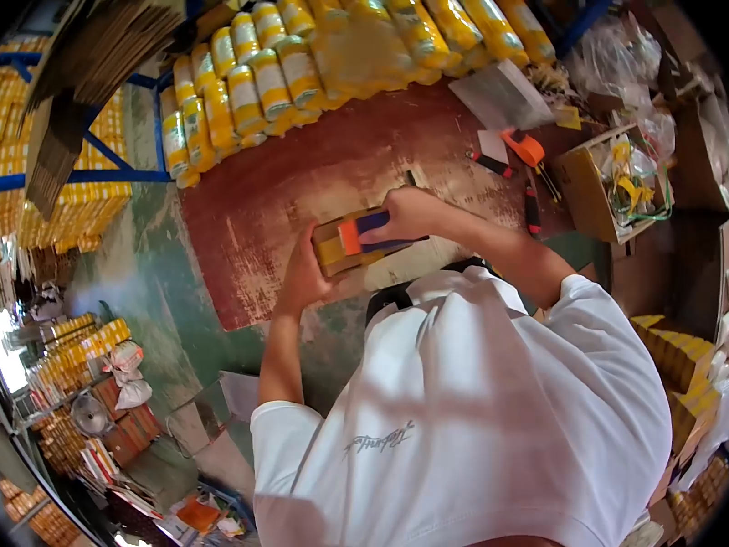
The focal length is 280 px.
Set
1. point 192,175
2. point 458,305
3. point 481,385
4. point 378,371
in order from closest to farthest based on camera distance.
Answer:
point 481,385 < point 378,371 < point 458,305 < point 192,175

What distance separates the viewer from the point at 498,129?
2.205 ft

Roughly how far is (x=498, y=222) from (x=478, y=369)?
1.963ft

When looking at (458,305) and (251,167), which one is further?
(251,167)

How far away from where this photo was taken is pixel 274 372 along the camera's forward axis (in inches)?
18.01

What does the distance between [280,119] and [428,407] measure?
0.814m

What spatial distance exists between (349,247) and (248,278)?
599mm

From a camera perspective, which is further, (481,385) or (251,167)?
(251,167)

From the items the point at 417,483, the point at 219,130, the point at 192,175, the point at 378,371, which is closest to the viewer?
the point at 417,483

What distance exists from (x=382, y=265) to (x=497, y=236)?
0.483 m

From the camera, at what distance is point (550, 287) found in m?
0.357

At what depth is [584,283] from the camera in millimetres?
294

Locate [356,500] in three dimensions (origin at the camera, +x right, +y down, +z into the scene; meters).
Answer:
(-0.004, 0.197, 0.184)

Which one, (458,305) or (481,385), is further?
(458,305)

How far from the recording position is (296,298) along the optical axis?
49.5 cm

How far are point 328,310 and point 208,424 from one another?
1.243 m

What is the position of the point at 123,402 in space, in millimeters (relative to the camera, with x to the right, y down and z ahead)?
(-2796, 1487, 2072)

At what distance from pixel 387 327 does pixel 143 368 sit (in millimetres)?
3403

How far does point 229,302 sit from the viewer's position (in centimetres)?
97.8

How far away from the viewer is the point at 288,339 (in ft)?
1.571

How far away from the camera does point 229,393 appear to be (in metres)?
1.920

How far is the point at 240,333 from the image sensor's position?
1773 mm

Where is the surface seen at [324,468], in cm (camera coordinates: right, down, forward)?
(-4.0, 20.5, 24.0)
